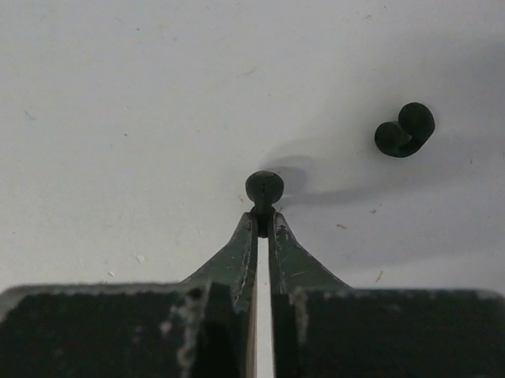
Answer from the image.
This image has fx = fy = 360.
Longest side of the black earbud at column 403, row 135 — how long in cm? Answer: 2.6cm
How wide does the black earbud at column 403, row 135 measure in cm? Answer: 1.6cm
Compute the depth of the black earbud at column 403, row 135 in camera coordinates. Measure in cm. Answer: 16.2cm
